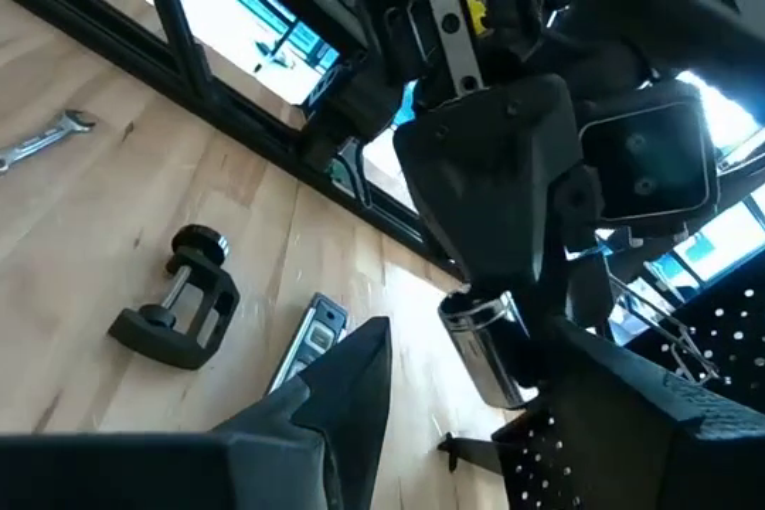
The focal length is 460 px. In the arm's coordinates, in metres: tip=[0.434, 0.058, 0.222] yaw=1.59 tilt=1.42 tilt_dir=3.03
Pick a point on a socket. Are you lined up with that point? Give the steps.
Socket: at (480, 342)
Where the gripper would land if lowered vertically: (469, 333)
Offset right in the picture ≈ 0.001 m
Offset up in the picture ≈ -0.004 m
Picture right, in the arm's axes = (cos(yaw), sin(yaw)) = (cos(1.59), sin(1.59)) = (-0.019, 1.000)
Picture up, in the arm's axes = (-sin(yaw), cos(yaw)) = (-1.000, -0.019)
Move = offset right * picture right + offset up * picture up = 0.001 * (-0.019, 1.000) + (-0.004) * (-1.000, -0.019) = (0.004, 0.001) m
Goal = tip + move = (0.434, 0.058) + (0.004, 0.001) = (0.438, 0.059) m
Distance to move = sqrt(0.004^2 + 0.001^2) = 0.004 m
Lined up (within 0.02 m)? 0.004 < 0.02, so yes
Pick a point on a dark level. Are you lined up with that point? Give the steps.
Dark level: at (310, 336)
Where the gripper would land if lowered vertically: (469, 333)
Offset right in the picture ≈ 0.045 m, after correcting for the viewing angle (in raw pixels, the point is left of the landing spot)
Offset up in the picture ≈ 0.212 m
Picture right, in the arm's axes = (cos(yaw), sin(yaw)) = (cos(1.59), sin(1.59)) = (-0.019, 1.000)
Picture up, in the arm's axes = (-sin(yaw), cos(yaw)) = (-1.000, -0.019)
Move = offset right * picture right + offset up * picture up = 0.045 * (-0.019, 1.000) + 0.212 * (-1.000, -0.019) = (-0.213, 0.041) m
Goal = tip + move = (0.434, 0.058) + (-0.213, 0.041) = (0.221, 0.099) m
Distance to move = sqrt((-0.213)^2 + 0.041^2) = 0.217 m
Lined up (within 0.02 m)? 0.217 >= 0.02, so no
